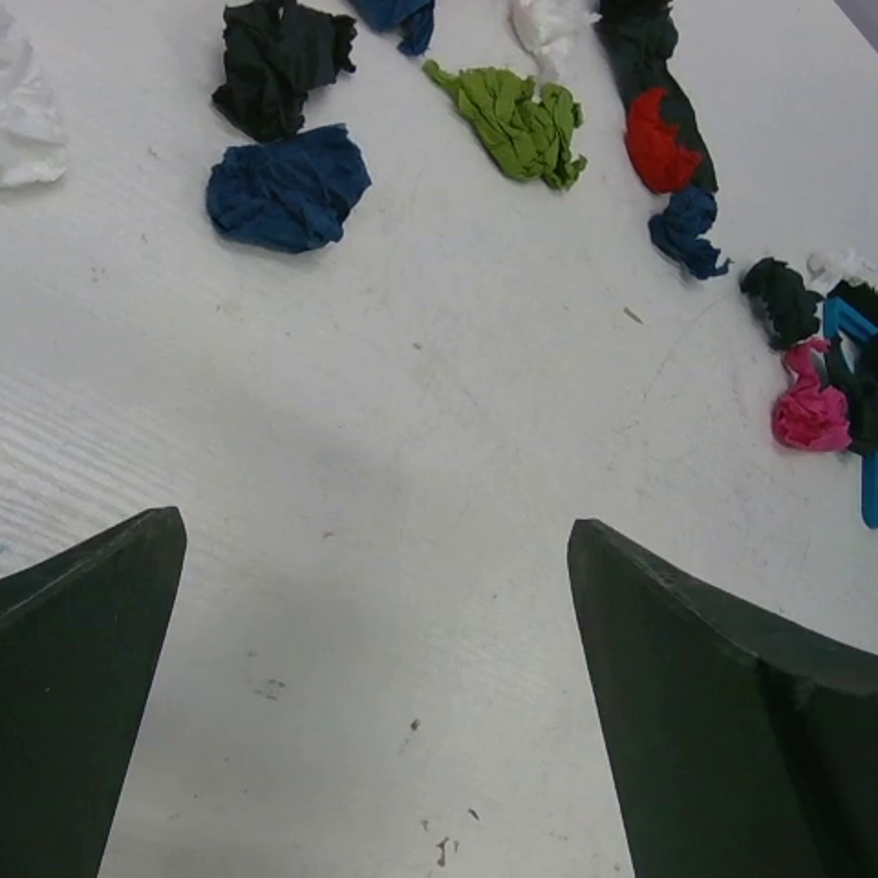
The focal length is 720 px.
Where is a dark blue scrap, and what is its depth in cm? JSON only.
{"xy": [284, 192], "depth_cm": 22.9}
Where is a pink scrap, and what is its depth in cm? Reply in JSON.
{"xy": [809, 421], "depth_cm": 37.5}
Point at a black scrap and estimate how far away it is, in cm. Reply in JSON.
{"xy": [288, 50], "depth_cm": 24.1}
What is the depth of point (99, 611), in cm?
11.2
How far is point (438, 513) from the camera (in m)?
0.260
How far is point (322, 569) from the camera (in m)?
0.234
